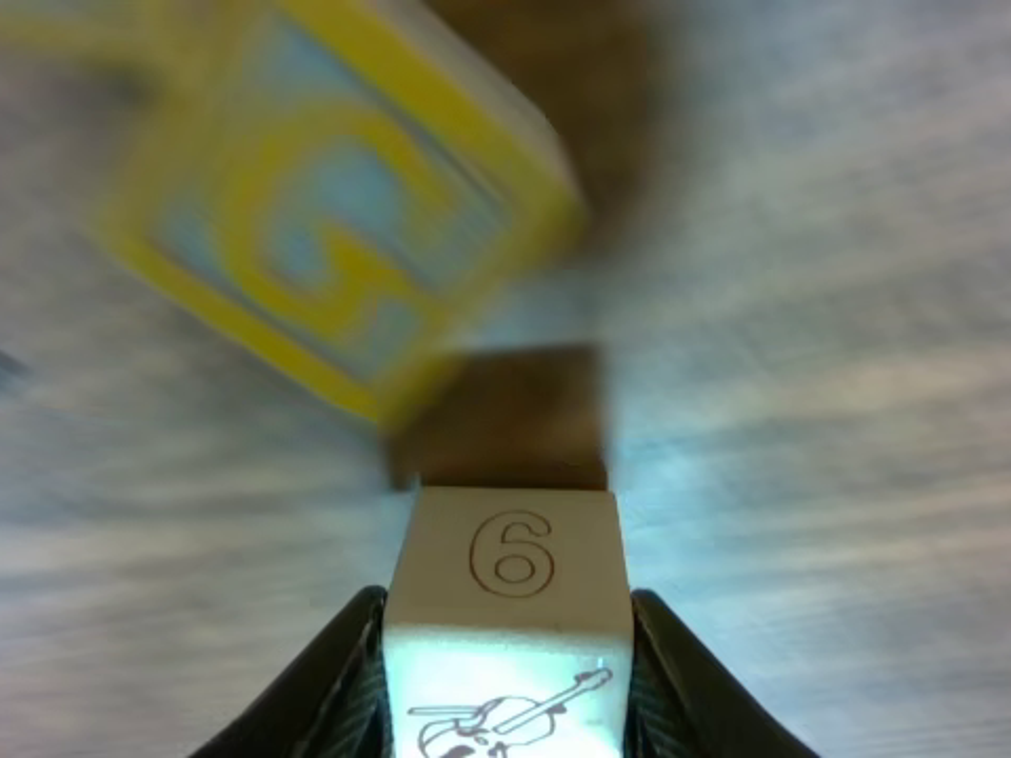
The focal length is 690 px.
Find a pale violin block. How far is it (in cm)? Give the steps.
Location: (508, 613)
Opposite edges: (384, 623), (632, 623)
Span in the image = 632 - 384 = 248 px
True span ~ 3.0 cm
Depth = focal length * true span / span in the image = 690 * 3.0 / 248 = 8.3 cm
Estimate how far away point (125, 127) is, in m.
0.081
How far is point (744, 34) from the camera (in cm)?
7.7
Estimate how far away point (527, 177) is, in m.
0.055
